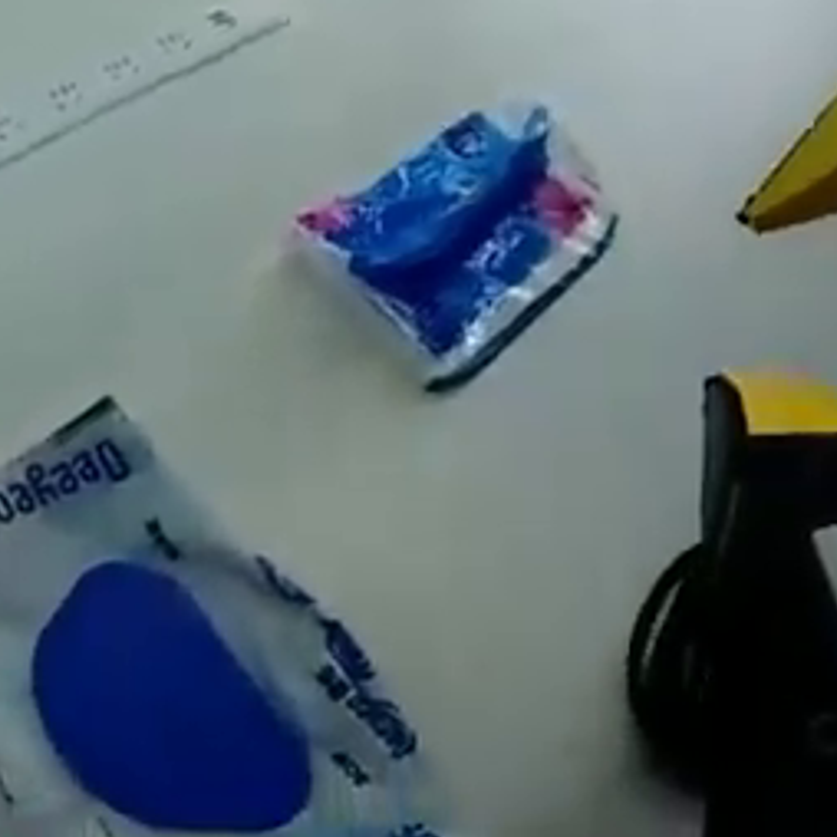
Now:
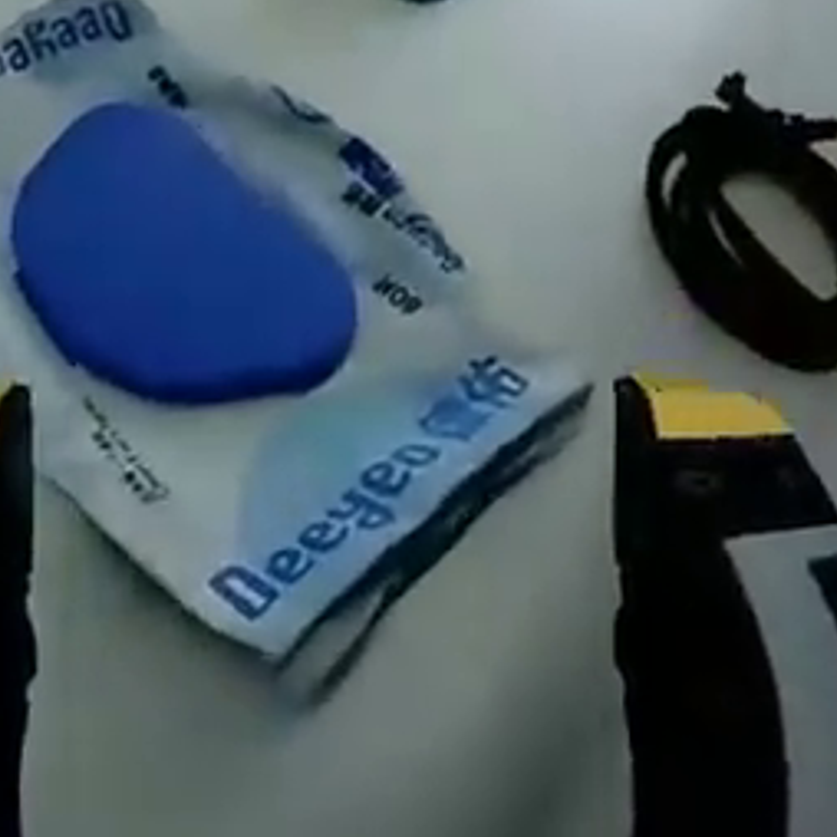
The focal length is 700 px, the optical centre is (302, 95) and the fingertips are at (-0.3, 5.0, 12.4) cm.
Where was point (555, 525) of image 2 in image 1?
out of view
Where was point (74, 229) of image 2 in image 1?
[82, 692]
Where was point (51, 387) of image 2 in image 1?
[70, 806]
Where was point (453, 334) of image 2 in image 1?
[391, 806]
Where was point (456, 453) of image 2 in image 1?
out of view
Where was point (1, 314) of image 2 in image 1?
[30, 752]
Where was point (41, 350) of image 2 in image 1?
[62, 784]
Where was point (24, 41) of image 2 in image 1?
[27, 485]
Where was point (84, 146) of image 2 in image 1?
[90, 608]
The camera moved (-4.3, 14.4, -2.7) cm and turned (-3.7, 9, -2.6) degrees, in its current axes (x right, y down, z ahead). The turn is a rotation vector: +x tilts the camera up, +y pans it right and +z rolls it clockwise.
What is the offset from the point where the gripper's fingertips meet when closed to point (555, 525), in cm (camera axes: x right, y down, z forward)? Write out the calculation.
In image 1: out of view, so can't triangulate
Estimated depth ≈ 13.8 cm
Right of the camera ≈ 6.1 cm
Down from the camera ≈ 10.4 cm
Offset = (right, down, depth) - fingertips = (6.1, 10.4, 13.8) - (-0.3, 5.0, 12.4) = (6.4, 5.4, 1.4) cm
Is that point where the fingertips would close? no
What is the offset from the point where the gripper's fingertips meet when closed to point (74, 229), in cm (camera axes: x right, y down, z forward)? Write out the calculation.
In image 1: (82, 692)
Lens distortion: too large to triangulate
Estimated depth ≈ 18.3 cm
Right of the camera ≈ -6.3 cm
Down from the camera ≈ 3.7 cm
Offset = (right, down, depth) - fingertips = (-6.3, 3.7, 18.3) - (-0.3, 5.0, 12.4) = (-6.0, -1.3, 5.9) cm
Is that point where the fingertips would close? no
